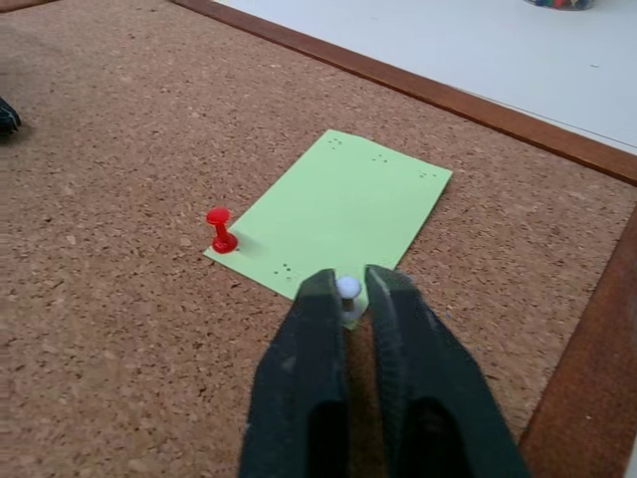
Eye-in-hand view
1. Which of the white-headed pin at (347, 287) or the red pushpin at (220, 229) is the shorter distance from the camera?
Pretty sure it's the white-headed pin.
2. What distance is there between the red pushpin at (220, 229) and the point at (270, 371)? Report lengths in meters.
Estimated: 0.059 meters.
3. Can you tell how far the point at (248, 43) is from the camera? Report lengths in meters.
It's about 0.224 meters away.
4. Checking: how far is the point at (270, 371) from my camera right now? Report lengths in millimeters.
I'd say 63 millimeters.
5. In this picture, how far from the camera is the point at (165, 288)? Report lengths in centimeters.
I'd say 10.9 centimeters.
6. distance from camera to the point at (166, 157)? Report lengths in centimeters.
Maybe 14.9 centimeters.
